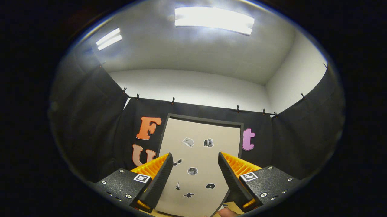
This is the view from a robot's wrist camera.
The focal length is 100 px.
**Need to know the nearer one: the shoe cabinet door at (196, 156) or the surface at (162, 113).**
shoe cabinet door at (196, 156)

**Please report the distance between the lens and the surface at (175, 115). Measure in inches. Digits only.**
20.6

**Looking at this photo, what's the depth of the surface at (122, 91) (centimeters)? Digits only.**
100.3

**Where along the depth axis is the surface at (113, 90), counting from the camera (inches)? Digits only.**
32.1

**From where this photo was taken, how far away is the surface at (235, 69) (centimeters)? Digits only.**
178.5

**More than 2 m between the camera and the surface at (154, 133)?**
No.

